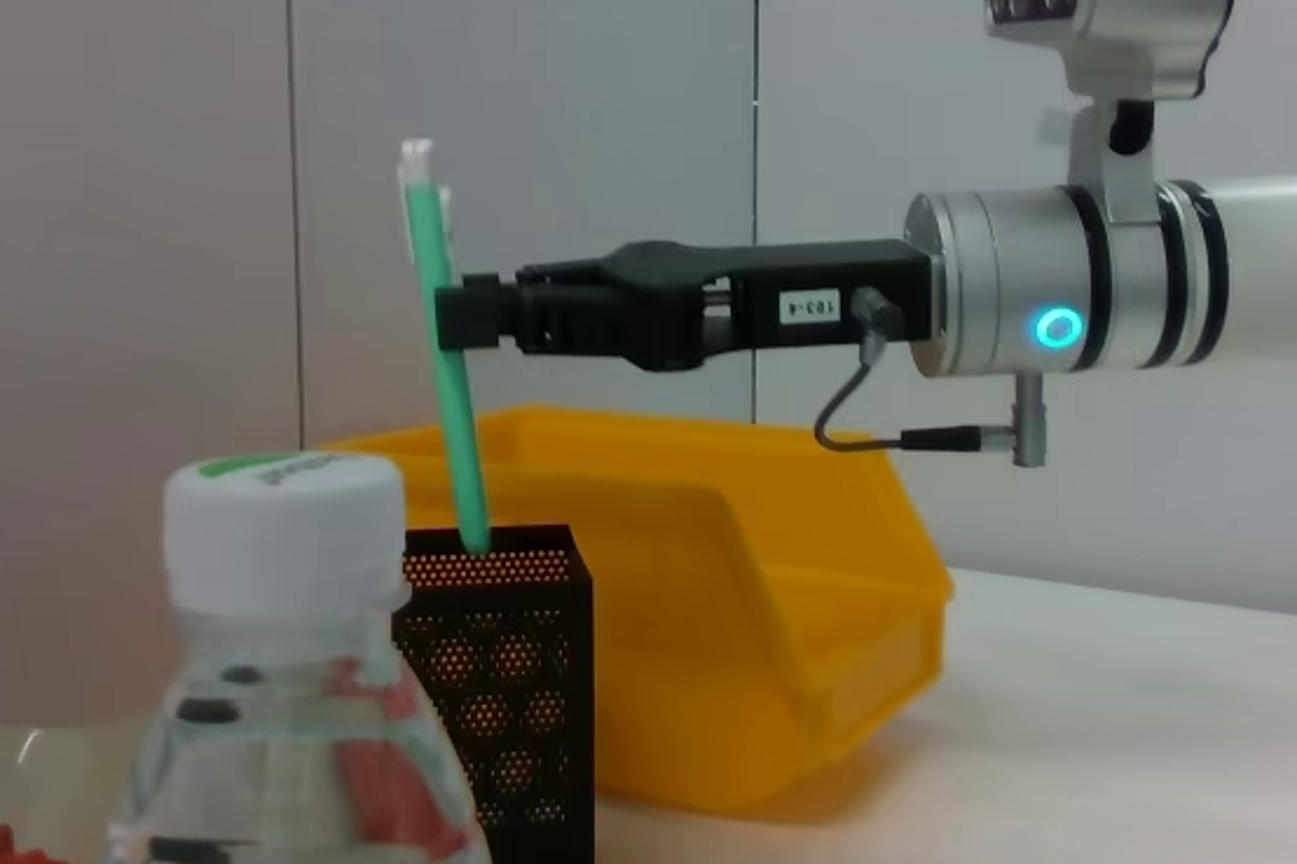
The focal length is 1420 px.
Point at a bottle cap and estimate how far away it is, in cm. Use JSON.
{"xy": [286, 532], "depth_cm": 18.3}
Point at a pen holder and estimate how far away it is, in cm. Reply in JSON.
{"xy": [492, 631], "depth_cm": 40.9}
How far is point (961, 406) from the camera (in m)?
0.871
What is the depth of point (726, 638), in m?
0.481
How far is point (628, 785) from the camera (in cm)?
51.8
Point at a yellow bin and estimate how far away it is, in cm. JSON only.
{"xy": [836, 612], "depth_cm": 58.9}
